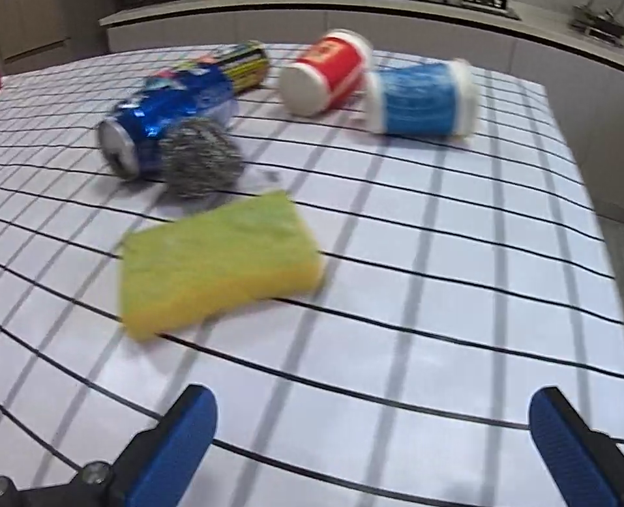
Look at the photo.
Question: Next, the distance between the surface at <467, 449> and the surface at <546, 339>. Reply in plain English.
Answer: The distance is about 7 cm.

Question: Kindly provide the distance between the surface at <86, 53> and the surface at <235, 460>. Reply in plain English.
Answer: 245 cm or so.

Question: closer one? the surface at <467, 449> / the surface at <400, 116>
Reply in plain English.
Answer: Closer: the surface at <467, 449>

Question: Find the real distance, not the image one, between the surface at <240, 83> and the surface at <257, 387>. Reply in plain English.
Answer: I'd say 33 cm.

